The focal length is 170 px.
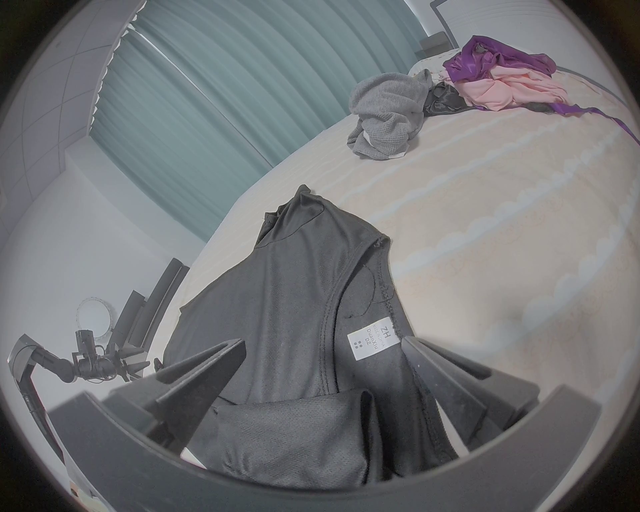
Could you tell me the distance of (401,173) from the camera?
20.5 centimetres

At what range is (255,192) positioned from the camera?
883 mm

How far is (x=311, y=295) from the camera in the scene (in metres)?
0.170

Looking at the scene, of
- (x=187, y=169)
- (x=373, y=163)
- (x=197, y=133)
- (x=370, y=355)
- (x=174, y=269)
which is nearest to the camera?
(x=370, y=355)

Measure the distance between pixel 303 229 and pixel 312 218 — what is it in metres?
0.022

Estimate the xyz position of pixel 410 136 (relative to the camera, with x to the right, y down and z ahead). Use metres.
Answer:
(0.158, -0.208, 0.241)

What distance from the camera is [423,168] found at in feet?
0.607

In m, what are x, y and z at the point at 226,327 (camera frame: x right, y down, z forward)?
(-0.143, 0.108, 0.234)

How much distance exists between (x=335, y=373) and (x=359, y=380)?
21 millimetres

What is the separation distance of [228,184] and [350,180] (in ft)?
5.872

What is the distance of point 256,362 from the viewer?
158 millimetres

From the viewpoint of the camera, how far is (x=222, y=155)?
1371 millimetres

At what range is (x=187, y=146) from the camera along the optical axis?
4.173ft

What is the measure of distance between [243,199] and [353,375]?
1.233 metres

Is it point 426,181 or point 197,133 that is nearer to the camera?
point 426,181

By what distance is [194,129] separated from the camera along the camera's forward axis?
1153 mm

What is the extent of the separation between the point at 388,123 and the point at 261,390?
37.0 cm

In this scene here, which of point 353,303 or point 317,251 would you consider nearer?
point 353,303

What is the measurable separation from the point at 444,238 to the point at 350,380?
0.130m

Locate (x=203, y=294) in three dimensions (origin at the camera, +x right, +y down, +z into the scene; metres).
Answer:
(-0.301, 0.100, 0.393)

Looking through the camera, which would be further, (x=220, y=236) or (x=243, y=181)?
(x=243, y=181)

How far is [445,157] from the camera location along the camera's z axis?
0.172 meters

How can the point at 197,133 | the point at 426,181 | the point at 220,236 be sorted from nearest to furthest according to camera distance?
the point at 426,181
the point at 220,236
the point at 197,133
